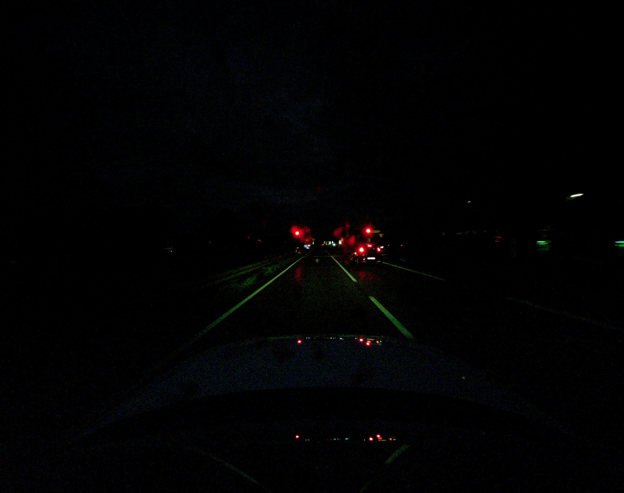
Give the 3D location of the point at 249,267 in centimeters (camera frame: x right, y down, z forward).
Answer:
(-298, 97, 1040)

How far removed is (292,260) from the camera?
21.2 metres

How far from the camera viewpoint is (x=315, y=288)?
8093 millimetres

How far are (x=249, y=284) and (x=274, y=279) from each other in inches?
87.5

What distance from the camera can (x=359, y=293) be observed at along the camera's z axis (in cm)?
715

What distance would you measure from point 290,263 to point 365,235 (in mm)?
19185

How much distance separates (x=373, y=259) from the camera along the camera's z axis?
50.3 feet

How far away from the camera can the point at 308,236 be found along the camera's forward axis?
60.1m

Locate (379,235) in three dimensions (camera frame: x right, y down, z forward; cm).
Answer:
(934, -146, 3484)

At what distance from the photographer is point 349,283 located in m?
8.82

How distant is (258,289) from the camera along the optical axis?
26.4 feet

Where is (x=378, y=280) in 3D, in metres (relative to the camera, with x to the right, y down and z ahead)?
(2.60, 1.43, 9.70)

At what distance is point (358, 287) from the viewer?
820 cm

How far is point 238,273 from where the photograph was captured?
873 centimetres
